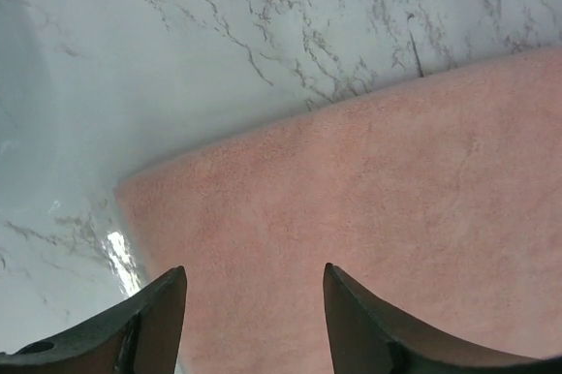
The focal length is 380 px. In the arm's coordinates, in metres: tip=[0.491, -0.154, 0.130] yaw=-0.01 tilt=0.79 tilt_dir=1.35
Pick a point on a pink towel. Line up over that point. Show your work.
Pink towel: pixel (421, 185)
Spot straight below the gripper: (221, 237)
Gap right in the picture ≈ 0.146 m
Gap up in the picture ≈ 0.032 m
Picture right, in the arm's axes = (cos(yaw), sin(yaw)) = (cos(-0.01), sin(-0.01)) = (1.000, -0.010)
Picture up, in the arm's axes = (-sin(yaw), cos(yaw)) = (0.010, 1.000)
Move = gap right · picture right + gap up · picture up = 0.146 · (1.000, -0.010) + 0.032 · (0.010, 1.000) = (0.146, 0.031) m
New position = tip + move = (0.491, -0.154) + (0.146, 0.031) = (0.637, -0.123) m
Distance to move = √(0.146² + 0.031²) = 0.149 m
Lined up already (within 0.02 m)? 0.149 ≥ 0.02, so no
